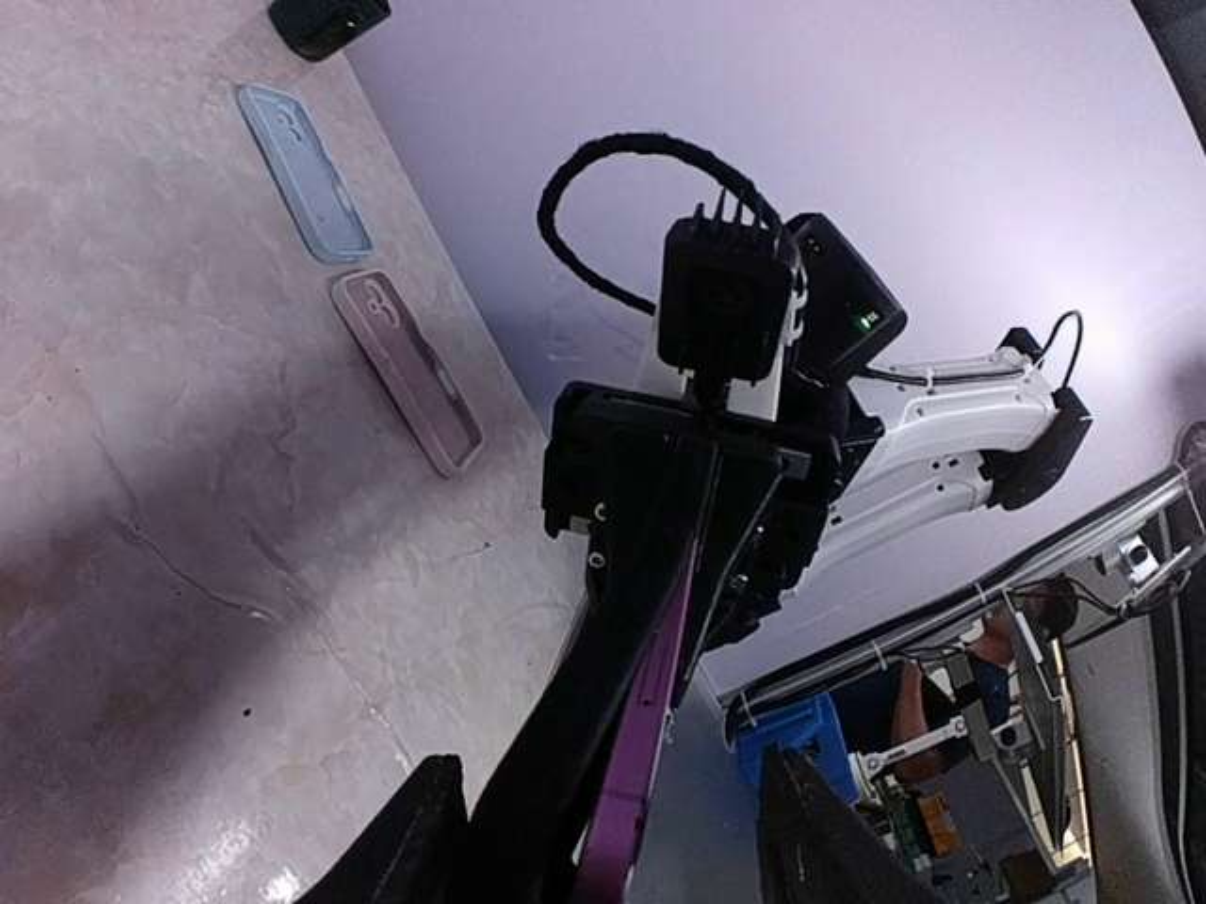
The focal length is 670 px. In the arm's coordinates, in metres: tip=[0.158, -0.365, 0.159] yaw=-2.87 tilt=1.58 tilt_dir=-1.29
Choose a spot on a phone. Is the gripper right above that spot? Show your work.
Phone: at (641, 716)
Spot straight below the gripper: (613, 782)
Error right in the image: about -0.004 m
Error up in the image: about 0.007 m
Image right, in the arm's axes = (cos(yaw), sin(yaw)) = (cos(-2.87), sin(-2.87)) = (-0.963, -0.268)
Image up, in the arm's axes = (-sin(yaw), cos(yaw)) = (0.268, -0.963)
Move = error right * image right + error up * image up = -0.004 * (-0.963, -0.268) + 0.007 * (0.268, -0.963) = (0.006, -0.006) m
Target = tip + move = (0.158, -0.365) + (0.006, -0.006) = (0.164, -0.371) m
Distance to move = sqrt(0.006^2 + (-0.006)^2) = 0.008 m
Lined up (within 0.02 m)? 0.008 < 0.02, so yes
